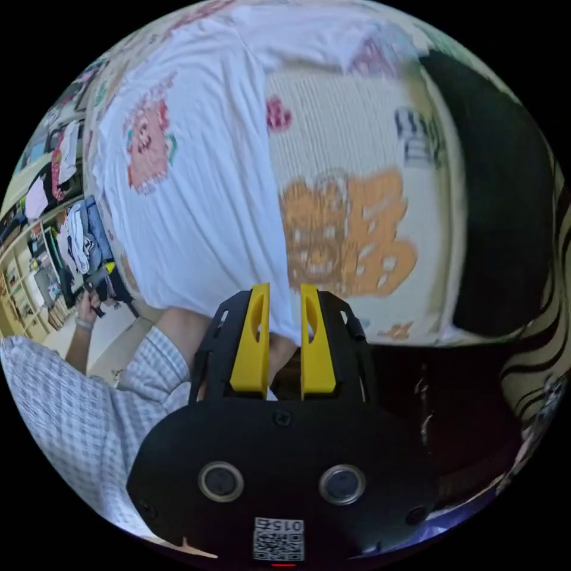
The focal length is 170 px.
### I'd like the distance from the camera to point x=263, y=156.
Looks like 13.8 cm.

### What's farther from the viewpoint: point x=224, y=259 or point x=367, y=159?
Point x=224, y=259 is the more distant one.

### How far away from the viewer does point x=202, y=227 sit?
Estimated at 21.2 cm.

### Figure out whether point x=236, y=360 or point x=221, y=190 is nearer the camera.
I'd say point x=236, y=360.

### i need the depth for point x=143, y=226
It's about 25.3 cm away.

